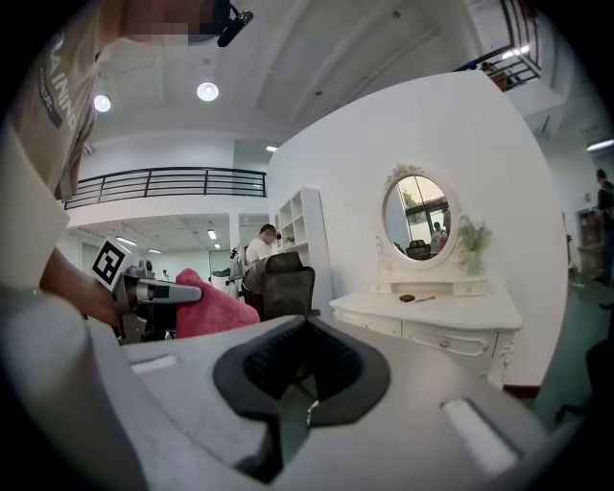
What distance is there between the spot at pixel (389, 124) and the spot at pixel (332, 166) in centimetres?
Approx. 76 cm.

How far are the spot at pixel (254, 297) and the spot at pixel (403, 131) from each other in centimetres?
Approx. 200 cm.

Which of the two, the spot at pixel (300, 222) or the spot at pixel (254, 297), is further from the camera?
The spot at pixel (300, 222).

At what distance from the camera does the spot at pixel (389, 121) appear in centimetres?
Approx. 88 cm.

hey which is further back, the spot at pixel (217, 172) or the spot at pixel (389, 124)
The spot at pixel (217, 172).

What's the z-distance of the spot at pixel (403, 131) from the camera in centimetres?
Approx. 81 cm.

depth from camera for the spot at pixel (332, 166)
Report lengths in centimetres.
Approx. 153 cm.

